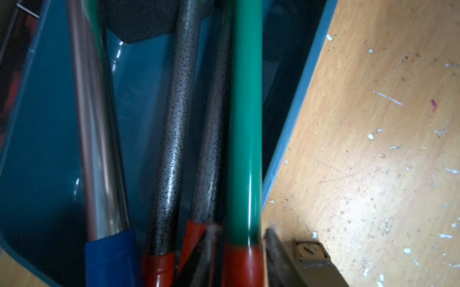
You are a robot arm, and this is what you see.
### Relative to where the hand is now, is the handle at (x=112, y=255) left or right? Tell me briefly.
Left for the handle at (x=112, y=255).

### Report the handle at (x=112, y=255)'s offset above or below the gripper's aim line in the gripper frame. [centimeters] Tell me briefly.
About 0.8 cm down.

